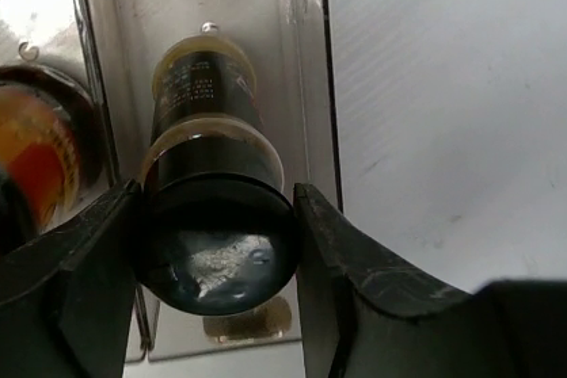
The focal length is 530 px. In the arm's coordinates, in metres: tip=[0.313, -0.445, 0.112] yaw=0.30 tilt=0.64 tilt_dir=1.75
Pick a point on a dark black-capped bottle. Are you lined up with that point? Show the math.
Dark black-capped bottle: pixel (214, 251)
Spot straight below the gripper: (218, 193)
Offset right in the image ~ -0.003 m
Offset up in the image ~ -0.001 m
Image right, in the arm's axes = (cos(yaw), sin(yaw)) = (cos(0.30), sin(0.30)) = (0.955, 0.296)
Image up, in the arm's axes = (-sin(yaw), cos(yaw)) = (-0.296, 0.955)
Move = offset right * image right + offset up * image up = -0.003 * (0.955, 0.296) + (-0.001) * (-0.296, 0.955) = (-0.003, -0.002) m
Target = tip + move = (0.313, -0.445) + (-0.003, -0.002) = (0.310, -0.447) m
Length of the move = sqrt((-0.003)**2 + (-0.002)**2) = 0.004 m
Lined up (within 0.02 m)? 0.004 < 0.02, so yes
